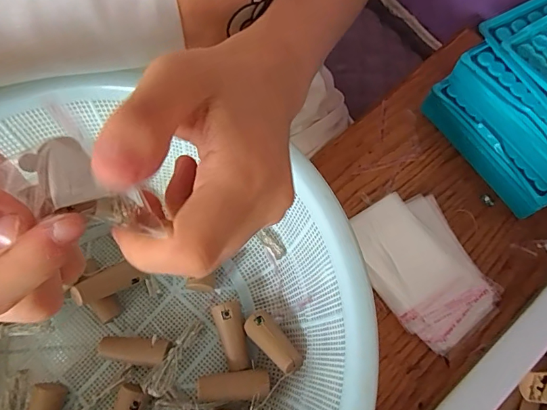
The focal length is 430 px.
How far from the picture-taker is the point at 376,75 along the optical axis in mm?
519

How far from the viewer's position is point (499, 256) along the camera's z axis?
351 mm

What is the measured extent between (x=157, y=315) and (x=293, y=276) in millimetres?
115

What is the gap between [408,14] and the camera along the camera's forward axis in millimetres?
526

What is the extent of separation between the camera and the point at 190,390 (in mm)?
316

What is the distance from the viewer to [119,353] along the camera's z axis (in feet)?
1.011

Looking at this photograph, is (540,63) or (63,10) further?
(540,63)

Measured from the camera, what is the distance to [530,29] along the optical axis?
31.9 centimetres

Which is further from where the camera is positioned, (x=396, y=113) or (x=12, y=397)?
(x=396, y=113)

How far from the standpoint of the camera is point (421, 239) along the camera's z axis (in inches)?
13.50

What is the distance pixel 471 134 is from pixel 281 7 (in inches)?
8.56

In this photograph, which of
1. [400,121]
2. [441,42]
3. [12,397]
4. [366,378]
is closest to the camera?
[366,378]

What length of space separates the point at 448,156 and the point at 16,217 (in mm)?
347

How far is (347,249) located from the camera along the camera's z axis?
0.243m

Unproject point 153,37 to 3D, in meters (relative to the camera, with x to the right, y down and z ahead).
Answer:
(-0.068, -0.095, 0.249)

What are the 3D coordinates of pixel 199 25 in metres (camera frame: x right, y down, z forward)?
(-0.040, -0.097, 0.236)

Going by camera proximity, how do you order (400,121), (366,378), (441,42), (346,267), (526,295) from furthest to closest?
(441,42) > (400,121) > (526,295) > (346,267) > (366,378)

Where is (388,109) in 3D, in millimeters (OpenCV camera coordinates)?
(108, -88, 398)

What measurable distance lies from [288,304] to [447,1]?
388 mm

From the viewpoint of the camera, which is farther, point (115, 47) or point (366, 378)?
point (115, 47)

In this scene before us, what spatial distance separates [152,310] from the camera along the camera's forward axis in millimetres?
337

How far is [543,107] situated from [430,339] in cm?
19.1

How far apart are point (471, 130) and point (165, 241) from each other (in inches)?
12.03
